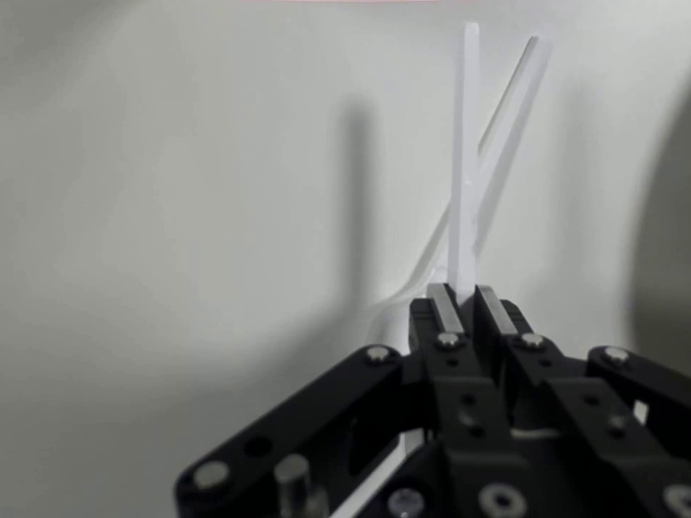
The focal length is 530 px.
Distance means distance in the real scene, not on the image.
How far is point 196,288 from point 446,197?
0.365 ft

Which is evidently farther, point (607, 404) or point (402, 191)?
point (402, 191)

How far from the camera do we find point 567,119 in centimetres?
20.9

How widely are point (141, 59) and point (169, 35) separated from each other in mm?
14

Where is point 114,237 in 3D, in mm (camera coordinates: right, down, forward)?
(-93, -9, 219)

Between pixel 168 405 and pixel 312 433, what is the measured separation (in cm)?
16.4

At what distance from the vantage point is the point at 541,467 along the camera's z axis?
3.51 inches

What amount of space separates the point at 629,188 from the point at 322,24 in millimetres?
141

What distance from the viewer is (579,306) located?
230mm

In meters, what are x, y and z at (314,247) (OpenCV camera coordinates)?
(-0.013, -0.005, 0.221)

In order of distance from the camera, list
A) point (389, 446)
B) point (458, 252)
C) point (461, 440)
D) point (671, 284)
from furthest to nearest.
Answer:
point (671, 284) > point (458, 252) > point (389, 446) > point (461, 440)

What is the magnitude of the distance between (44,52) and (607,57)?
0.213 metres

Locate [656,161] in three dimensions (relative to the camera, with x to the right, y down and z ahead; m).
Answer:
(0.129, -0.041, 0.213)

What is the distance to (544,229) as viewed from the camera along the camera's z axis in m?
0.220

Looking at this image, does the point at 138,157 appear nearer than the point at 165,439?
Yes

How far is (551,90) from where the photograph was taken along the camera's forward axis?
20.5 cm

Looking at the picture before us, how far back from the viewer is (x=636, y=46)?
20.1 cm

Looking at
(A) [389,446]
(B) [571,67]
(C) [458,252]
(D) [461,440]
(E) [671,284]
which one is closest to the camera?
(D) [461,440]

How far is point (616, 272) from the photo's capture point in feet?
0.742

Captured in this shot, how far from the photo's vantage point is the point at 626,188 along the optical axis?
8.51 inches

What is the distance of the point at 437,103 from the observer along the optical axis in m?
0.207

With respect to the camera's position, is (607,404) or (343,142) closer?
(607,404)

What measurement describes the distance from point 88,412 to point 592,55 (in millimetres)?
259
